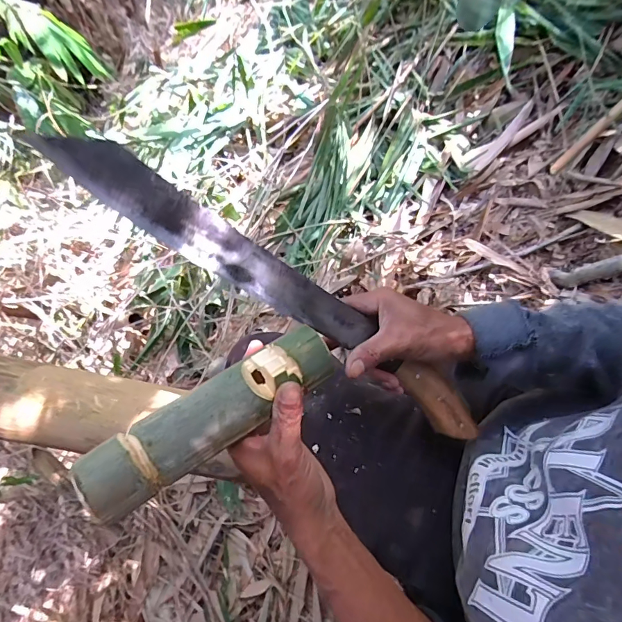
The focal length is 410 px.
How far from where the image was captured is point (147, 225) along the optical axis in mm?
314

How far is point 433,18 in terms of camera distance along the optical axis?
140.5cm

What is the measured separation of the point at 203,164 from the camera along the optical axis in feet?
5.532

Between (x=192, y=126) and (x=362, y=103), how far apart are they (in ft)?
2.416

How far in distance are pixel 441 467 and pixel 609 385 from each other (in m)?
0.180

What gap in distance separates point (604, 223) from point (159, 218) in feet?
3.615

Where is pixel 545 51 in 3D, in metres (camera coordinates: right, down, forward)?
(0.684, -0.756, 1.187)

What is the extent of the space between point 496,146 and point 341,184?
491mm

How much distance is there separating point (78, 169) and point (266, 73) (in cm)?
220.0

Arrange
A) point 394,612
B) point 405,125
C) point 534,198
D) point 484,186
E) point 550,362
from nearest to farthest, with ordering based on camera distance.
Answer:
point 394,612 < point 550,362 < point 534,198 < point 484,186 < point 405,125

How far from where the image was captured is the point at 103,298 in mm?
1759

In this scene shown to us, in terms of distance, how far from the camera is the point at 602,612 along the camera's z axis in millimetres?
211

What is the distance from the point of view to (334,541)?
1.020ft

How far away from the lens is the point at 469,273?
1150mm

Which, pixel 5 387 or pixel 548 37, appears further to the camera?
pixel 548 37

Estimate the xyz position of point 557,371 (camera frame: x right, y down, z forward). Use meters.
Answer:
(0.221, 0.054, 0.361)

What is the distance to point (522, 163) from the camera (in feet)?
3.903

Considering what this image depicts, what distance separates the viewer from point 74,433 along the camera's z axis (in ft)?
1.584

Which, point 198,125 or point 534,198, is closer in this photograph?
point 534,198

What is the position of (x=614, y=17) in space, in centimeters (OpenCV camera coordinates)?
(79.4, -76.8, 106.1)

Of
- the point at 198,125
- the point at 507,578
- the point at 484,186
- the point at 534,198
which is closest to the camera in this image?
the point at 507,578

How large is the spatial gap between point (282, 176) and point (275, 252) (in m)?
0.358
